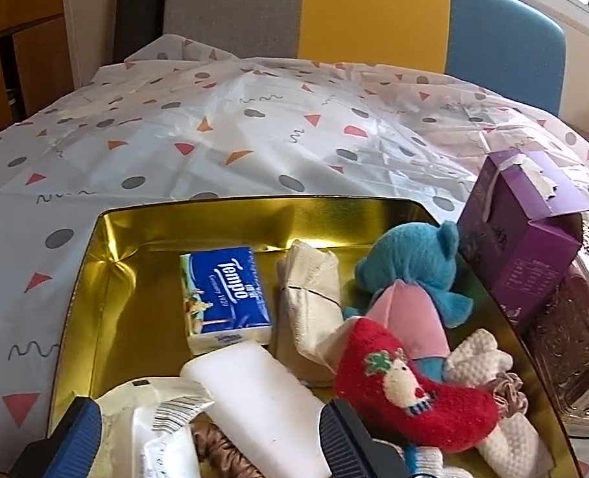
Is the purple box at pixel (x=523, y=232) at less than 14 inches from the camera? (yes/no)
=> Yes.
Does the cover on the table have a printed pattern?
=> Yes, it does.
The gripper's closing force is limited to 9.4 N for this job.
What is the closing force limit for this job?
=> 9.4 N
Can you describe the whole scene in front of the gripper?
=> A shiny gold tray sits on a table covered with a white patterned sheet, holding a Tempo tissue pack, a white block, a blue plush toy, a red knitted item and other soft things. A purple box stands to the right of the tray. Two dark gripper fingers reach in from the bottom edge, and grey, yellow and blue panels are visible in the background.
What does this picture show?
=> It shows a gripper over a metallic tray of assorted small items on a covered table.
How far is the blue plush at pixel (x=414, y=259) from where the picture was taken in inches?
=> Around 10.5 inches.
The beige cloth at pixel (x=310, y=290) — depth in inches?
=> Around 10.8 inches.
